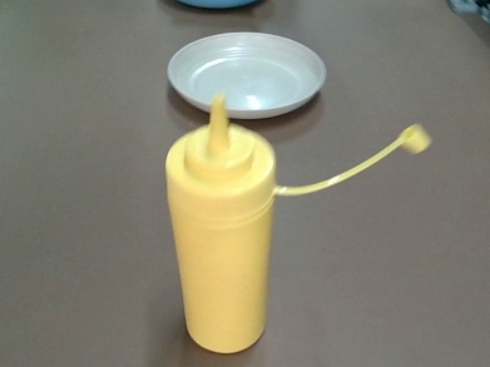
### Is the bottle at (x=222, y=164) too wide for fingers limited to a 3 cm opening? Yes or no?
Yes.

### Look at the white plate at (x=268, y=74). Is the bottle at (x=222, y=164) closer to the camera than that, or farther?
closer

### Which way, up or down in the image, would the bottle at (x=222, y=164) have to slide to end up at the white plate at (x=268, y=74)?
up

